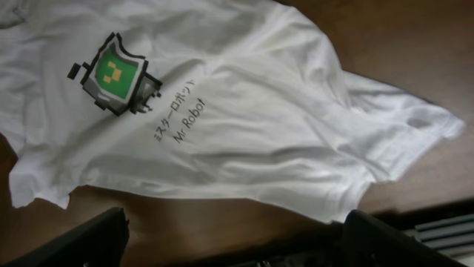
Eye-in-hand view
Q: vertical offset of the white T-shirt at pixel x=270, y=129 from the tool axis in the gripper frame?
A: 6.9 centimetres down
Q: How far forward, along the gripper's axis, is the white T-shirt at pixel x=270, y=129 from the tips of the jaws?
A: 24.6 centimetres
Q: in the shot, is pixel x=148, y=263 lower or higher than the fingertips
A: Lower
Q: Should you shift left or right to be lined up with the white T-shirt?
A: Right
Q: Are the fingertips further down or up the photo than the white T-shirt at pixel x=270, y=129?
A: Down
